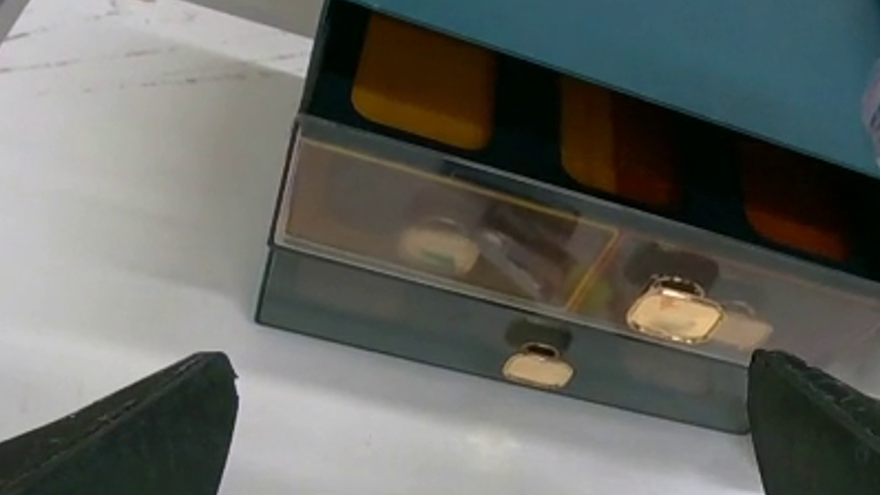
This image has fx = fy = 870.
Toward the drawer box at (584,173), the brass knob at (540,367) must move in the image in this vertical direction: up.
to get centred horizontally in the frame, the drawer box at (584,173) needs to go left.
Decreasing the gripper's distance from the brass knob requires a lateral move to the right.
